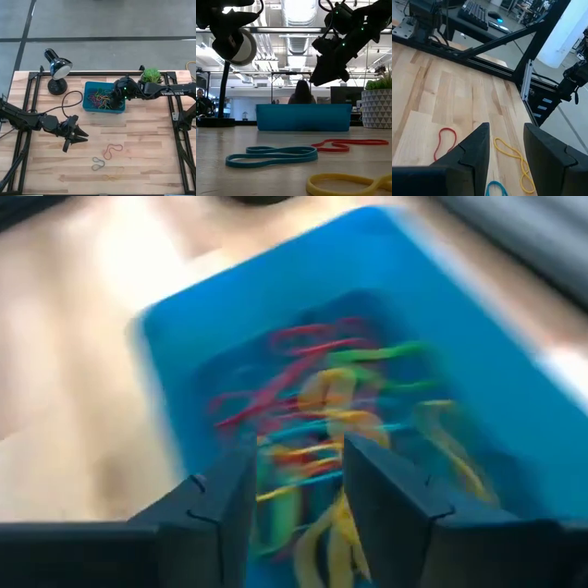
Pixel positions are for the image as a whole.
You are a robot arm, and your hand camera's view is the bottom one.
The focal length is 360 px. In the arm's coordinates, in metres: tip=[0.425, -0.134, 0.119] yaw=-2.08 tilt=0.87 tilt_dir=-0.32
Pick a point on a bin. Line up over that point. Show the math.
Bin: at (536, 414)
Going straight down, the gripper lands at: (330, 506)
Error right in the image ≈ 0.114 m
Error up in the image ≈ 0.043 m
Image right, in the arm's axes = (cos(yaw), sin(yaw)) = (cos(-2.08), sin(-2.08)) = (-0.487, -0.873)
Image up, in the arm's axes = (-sin(yaw), cos(yaw)) = (0.873, -0.487)
Move = error right × image right + error up × image up = 0.114 × (-0.487, -0.873) + 0.043 × (0.873, -0.487) = (-0.018, -0.120) m
New position = tip + move = (0.425, -0.134) + (-0.018, -0.120) = (0.407, -0.254) m
Length of the move = √((-0.018)² + (-0.120)²) = 0.121 m
Already lined up (within 0.02 m)? 0.121 ≥ 0.02, so no
